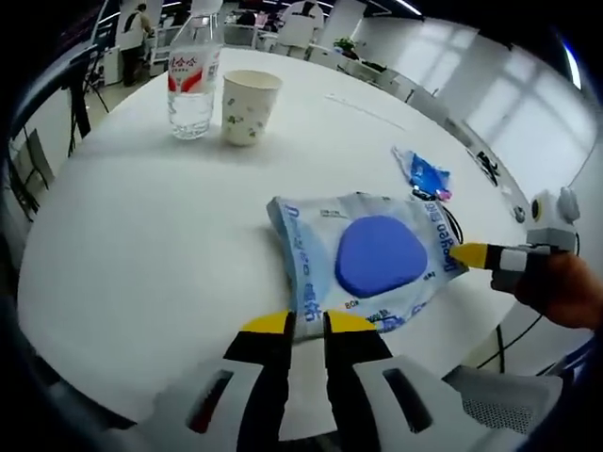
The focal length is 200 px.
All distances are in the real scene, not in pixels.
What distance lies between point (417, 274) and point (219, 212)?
0.20m

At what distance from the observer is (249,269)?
0.472 feet

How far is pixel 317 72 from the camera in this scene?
0.61 meters

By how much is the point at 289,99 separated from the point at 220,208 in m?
0.30

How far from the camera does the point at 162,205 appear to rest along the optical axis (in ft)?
0.47

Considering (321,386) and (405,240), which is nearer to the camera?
(321,386)

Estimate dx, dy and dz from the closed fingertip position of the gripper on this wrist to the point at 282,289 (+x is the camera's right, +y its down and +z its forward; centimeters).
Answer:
(-1.7, -0.2, 2.0)

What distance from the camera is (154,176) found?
156 millimetres

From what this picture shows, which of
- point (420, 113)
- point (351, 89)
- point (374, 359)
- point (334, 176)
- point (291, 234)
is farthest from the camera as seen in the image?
point (420, 113)

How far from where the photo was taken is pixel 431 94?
2.29 metres

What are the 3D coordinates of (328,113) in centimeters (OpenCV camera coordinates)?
(4.1, -22.6, 35.9)

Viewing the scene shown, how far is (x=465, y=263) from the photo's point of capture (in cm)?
16.5

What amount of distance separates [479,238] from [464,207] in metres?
0.09

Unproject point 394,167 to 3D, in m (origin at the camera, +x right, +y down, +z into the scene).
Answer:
(0.152, -0.102, 0.320)

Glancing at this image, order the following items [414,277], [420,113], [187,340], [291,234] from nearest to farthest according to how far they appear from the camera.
1. [187,340]
2. [291,234]
3. [414,277]
4. [420,113]

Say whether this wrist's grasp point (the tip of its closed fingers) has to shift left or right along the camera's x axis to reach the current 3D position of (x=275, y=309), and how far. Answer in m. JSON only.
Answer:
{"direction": "left", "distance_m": 0.021}

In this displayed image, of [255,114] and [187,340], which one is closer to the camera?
[187,340]

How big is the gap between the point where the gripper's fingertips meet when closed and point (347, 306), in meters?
0.04

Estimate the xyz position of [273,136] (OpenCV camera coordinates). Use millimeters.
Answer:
(-47, -121, 250)

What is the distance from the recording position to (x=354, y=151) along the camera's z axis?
29.8 cm

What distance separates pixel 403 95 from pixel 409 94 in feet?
0.32

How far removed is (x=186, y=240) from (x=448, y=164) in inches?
27.34

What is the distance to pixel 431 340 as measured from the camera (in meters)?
0.15

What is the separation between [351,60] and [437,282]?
344.8 cm

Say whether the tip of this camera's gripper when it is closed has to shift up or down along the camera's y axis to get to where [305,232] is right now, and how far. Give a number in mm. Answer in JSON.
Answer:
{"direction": "up", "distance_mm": 45}

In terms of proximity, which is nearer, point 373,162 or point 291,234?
point 291,234

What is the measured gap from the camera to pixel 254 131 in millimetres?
202
